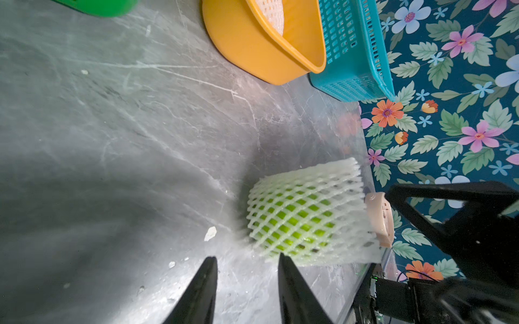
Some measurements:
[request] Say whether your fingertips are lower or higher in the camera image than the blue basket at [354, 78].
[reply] Lower.
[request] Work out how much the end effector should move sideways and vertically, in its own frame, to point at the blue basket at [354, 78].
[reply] 17.7 cm right and 7.0 cm up.
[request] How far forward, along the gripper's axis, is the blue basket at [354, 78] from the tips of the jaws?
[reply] 27.4 cm.
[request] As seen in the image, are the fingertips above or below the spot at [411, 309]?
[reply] Above.
